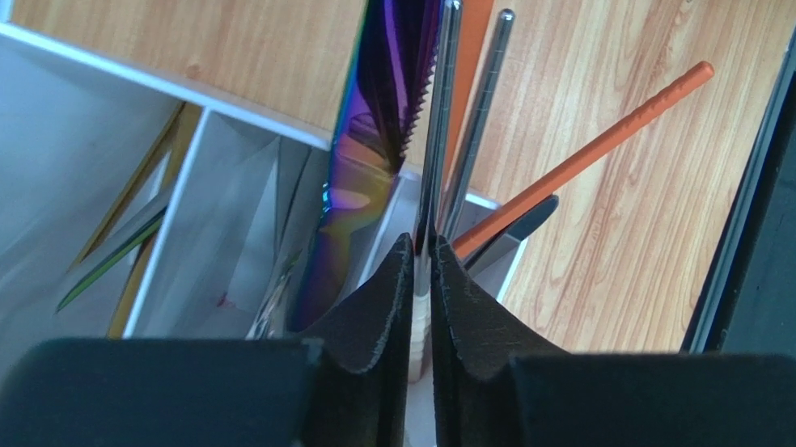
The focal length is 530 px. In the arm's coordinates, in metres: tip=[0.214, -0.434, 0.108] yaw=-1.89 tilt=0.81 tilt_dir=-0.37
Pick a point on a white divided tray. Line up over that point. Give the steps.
White divided tray: pixel (34, 120)
Where the gripper would land: (411, 212)
Gap right in the image ~ -0.102 m
Gap up in the image ~ 0.036 m
Image right, in the arm's axes = (cos(yaw), sin(yaw)) = (cos(-1.89), sin(-1.89)) = (-0.314, -0.949)
Image up, in the arm's axes = (-sin(yaw), cos(yaw)) = (0.949, -0.314)
Move = gap right * image right + gap up * image up = -0.102 * (-0.314, -0.949) + 0.036 * (0.949, -0.314) = (0.066, 0.085) m
Goal = tip + move = (0.214, -0.434) + (0.066, 0.085) = (0.280, -0.349) m
Length of the move = sqrt(0.066**2 + 0.085**2) = 0.108 m
Lined up to begin with (within 0.02 m)? 0.108 >= 0.02, so no
